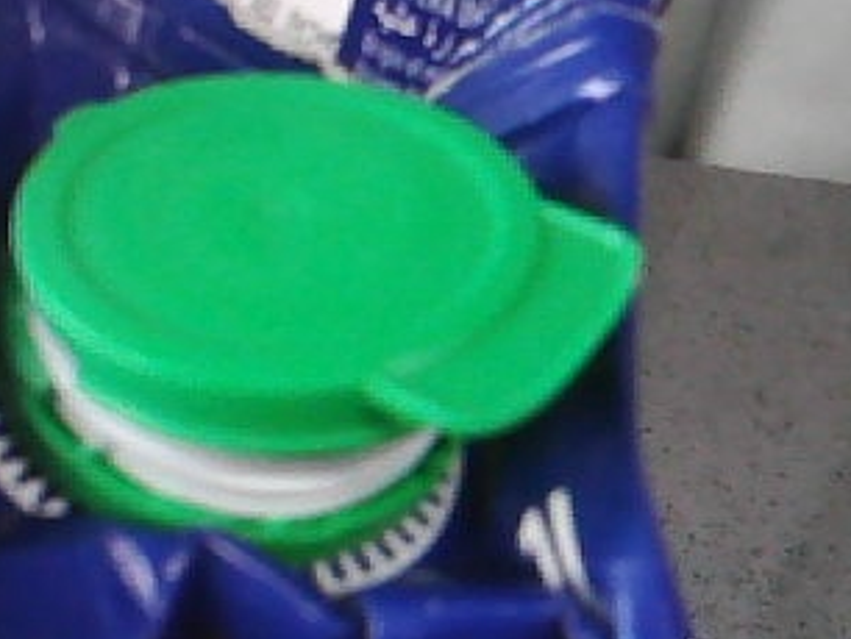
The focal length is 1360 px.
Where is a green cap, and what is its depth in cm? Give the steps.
Location: (279, 262)
Endpoints: (15, 263), (638, 263)
Apparent size = 638 - 15 = 623 px
True size ~ 3.2 cm
Distance from the camera = focal length * true size / apparent size = 1360 * 3.2 / 623 = 7.0 cm
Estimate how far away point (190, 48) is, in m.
0.087
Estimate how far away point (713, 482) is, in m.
0.375
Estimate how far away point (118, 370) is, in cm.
6.4
